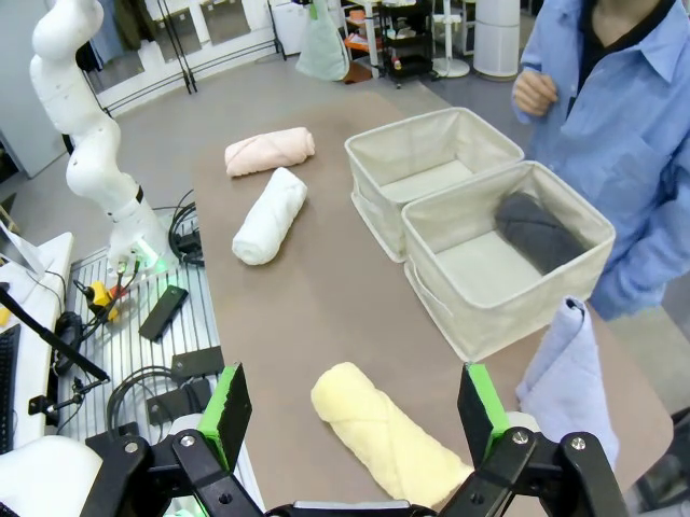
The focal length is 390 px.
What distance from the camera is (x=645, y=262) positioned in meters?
0.521

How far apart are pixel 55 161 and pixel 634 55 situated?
472.9 centimetres

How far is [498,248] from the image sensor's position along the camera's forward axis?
67.8cm

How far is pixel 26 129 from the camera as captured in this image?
9.399ft

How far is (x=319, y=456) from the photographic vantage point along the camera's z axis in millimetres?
498

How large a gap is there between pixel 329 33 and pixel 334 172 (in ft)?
1.048

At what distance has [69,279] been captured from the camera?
1.001m

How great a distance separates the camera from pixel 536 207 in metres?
0.620

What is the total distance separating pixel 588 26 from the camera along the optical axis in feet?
1.618

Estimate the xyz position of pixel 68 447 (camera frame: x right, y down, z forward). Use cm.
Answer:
(-30.8, 20.1, 32.4)

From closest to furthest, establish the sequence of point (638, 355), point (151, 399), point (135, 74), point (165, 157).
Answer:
point (151, 399) → point (638, 355) → point (165, 157) → point (135, 74)

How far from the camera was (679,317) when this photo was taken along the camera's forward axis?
4.522 ft

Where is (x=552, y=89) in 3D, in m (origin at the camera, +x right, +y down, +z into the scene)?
(0.368, -0.315, 0.580)

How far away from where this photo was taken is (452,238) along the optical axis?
67.9 cm

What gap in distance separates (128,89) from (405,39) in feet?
9.318

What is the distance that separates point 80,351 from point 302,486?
73.0 centimetres

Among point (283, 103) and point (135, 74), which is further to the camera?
point (135, 74)

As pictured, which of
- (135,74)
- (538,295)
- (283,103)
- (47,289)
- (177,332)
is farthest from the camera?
(135,74)

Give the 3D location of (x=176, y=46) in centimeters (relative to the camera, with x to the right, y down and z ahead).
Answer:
(-170.5, -221.5, 324.9)

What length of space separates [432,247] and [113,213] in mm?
754

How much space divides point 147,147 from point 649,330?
3.638 meters

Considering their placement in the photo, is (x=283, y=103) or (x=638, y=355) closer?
(x=638, y=355)

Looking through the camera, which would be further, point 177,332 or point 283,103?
point 283,103
